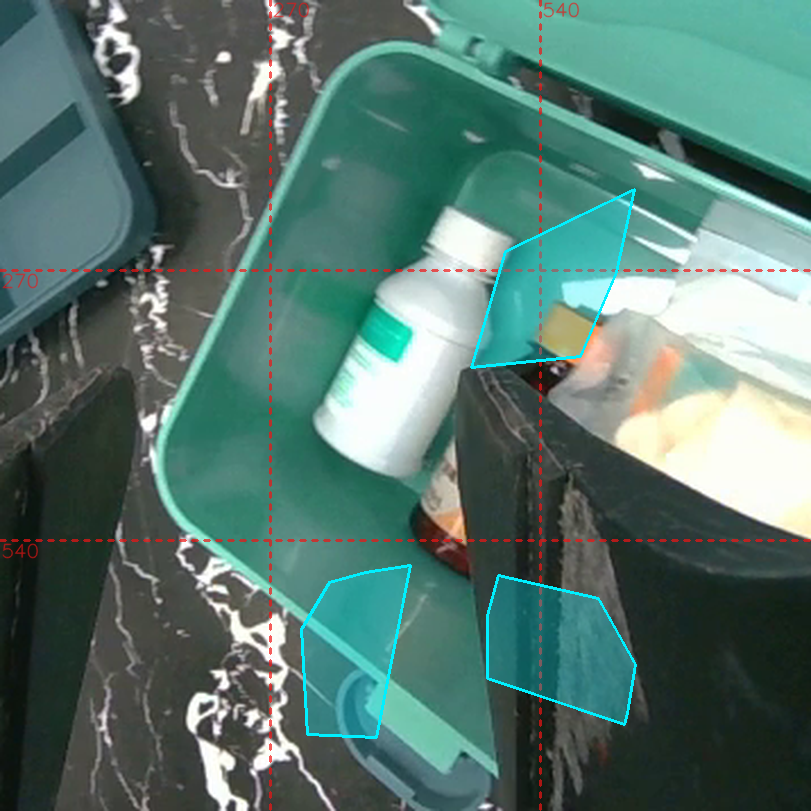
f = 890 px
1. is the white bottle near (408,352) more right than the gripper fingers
yes
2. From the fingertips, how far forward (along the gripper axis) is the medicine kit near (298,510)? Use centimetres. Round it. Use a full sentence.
In the pointing direction, the distance still to close between the jaws and the medicine kit near (298,510) is 5 cm.
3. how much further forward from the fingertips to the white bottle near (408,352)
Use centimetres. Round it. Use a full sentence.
Looking down the gripper's axis, the fingertips are behind the white bottle near (408,352) by 10 cm.
